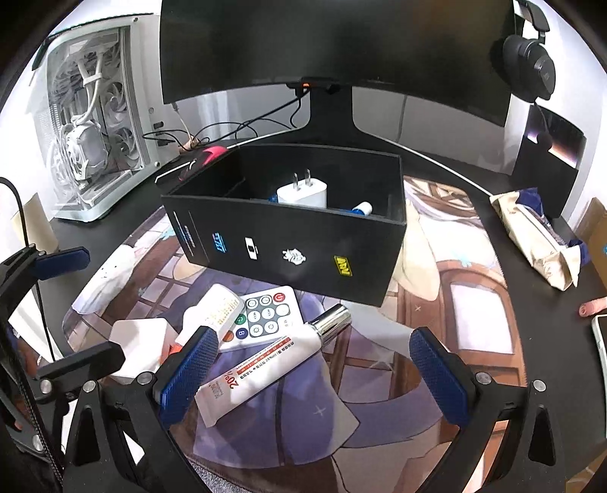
**Question:** So how far away from us is the white tube located at (222, 394) in this picture? A rough figure will do.
**Answer:** Approx. 10cm

**Question:** I need the actual distance from the silver cap located at (336, 319) to the white tube located at (222, 394), not the on-screen one. A rough figure will do.
**Answer:** Approx. 8cm

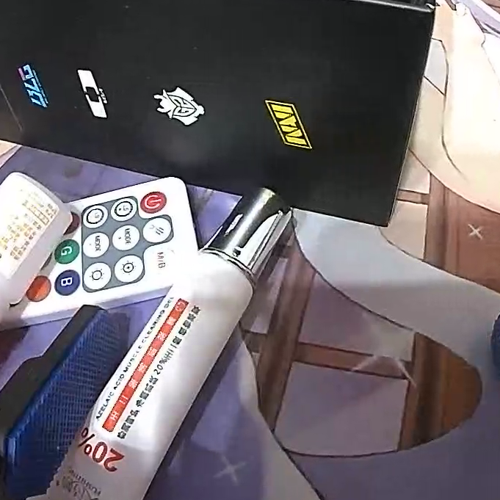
**Question:** So how far away from us is the silver cap located at (259, 220) in this picture? A rough figure will do.
**Answer:** Approx. 12cm

**Question:** I need the actual distance from the silver cap located at (259, 220) to the white remote located at (129, 240), not the on-screen one. A rough figure will do.
**Answer:** Approx. 4cm

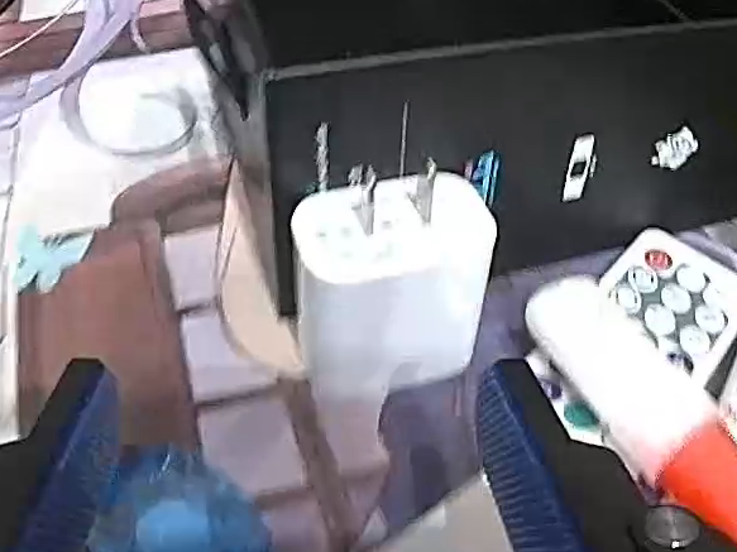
**Question:** So how far away from us is the black container located at (479, 8) in this picture? A rough figure will do.
**Answer:** Approx. 29cm

**Question:** I need the actual distance from the white adapter located at (396, 259) to the black container located at (479, 8), not the on-screen one. A rough figure will do.
**Answer:** Approx. 16cm

